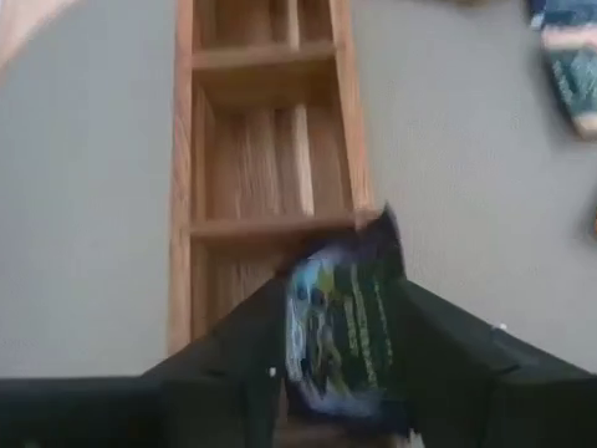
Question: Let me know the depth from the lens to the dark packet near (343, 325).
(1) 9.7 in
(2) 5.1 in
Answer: 2

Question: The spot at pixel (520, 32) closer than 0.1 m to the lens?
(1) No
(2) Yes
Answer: 1

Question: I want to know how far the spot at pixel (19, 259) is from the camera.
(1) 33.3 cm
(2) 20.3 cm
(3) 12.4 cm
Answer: 2

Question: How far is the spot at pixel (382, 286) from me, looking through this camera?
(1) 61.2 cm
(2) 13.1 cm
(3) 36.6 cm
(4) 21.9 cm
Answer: 2

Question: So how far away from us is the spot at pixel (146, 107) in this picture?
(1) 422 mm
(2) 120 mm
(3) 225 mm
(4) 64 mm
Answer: 3

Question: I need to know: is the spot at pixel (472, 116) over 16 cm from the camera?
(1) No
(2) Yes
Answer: 2

